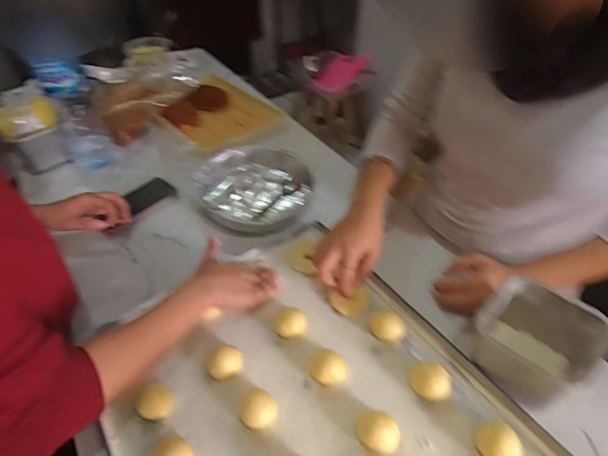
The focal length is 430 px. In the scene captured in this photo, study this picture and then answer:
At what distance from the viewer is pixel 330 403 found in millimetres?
508

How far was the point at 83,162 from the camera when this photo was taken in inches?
34.51

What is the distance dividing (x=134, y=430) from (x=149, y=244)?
0.31 meters

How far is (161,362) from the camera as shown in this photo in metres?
0.53

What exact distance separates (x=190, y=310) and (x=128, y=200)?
394 millimetres

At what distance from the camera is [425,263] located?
678 millimetres

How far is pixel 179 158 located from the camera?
860 millimetres

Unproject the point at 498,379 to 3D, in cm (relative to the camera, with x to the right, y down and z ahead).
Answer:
(22.9, 17.9, 51.5)

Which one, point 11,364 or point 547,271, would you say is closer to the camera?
point 11,364

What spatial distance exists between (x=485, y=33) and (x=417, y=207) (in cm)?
27.0

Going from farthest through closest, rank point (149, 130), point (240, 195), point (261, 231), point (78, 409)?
1. point (149, 130)
2. point (240, 195)
3. point (261, 231)
4. point (78, 409)

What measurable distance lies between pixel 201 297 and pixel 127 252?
287 millimetres

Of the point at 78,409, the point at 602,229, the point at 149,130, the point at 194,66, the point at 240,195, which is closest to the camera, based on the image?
the point at 78,409

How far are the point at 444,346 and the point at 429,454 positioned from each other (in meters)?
0.14

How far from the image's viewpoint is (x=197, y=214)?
76.1 centimetres

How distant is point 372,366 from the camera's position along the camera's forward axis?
541mm

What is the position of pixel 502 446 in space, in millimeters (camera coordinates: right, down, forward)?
(207, 229, 458)

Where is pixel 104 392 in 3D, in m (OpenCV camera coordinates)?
(-0.196, 0.162, 0.407)

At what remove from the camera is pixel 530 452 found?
472mm

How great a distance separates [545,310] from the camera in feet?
1.76

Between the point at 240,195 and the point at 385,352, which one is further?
the point at 240,195

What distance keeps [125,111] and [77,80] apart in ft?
0.54
